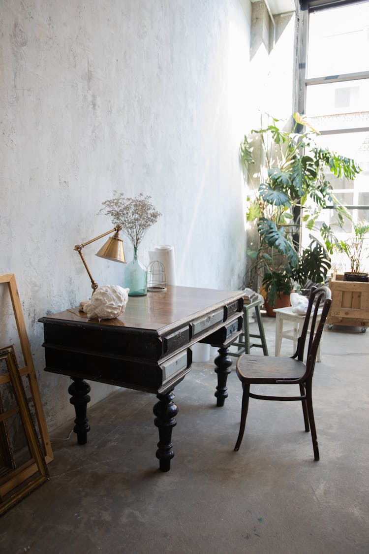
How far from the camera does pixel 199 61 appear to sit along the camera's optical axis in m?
3.94

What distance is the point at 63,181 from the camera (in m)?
2.33

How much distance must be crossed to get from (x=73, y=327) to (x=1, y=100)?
108cm

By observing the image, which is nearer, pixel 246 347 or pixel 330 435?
pixel 330 435

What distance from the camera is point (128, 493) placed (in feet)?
6.09

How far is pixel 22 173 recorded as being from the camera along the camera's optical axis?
206 cm

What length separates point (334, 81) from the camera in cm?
593

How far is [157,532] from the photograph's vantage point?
5.33ft

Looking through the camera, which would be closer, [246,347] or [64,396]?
[64,396]

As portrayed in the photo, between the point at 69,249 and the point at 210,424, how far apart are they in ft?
4.35

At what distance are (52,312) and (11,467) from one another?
0.78 metres

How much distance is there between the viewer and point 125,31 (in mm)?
2791

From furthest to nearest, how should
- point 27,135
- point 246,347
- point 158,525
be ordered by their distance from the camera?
point 246,347, point 27,135, point 158,525

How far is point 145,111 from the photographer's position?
3080 mm

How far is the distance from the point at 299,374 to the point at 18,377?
1.41m

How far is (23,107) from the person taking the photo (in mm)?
2043

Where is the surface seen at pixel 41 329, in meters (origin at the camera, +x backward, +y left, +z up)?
(-2.27, 0.77, -0.28)

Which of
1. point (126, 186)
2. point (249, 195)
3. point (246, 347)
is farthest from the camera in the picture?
point (249, 195)

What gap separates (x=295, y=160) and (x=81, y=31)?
136 inches

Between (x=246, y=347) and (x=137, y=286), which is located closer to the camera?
(x=137, y=286)

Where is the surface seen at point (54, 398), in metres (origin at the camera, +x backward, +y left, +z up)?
(-2.37, 0.73, -0.68)

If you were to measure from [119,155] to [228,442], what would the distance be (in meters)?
1.90

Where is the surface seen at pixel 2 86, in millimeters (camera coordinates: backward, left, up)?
(-1918, 824, 863)
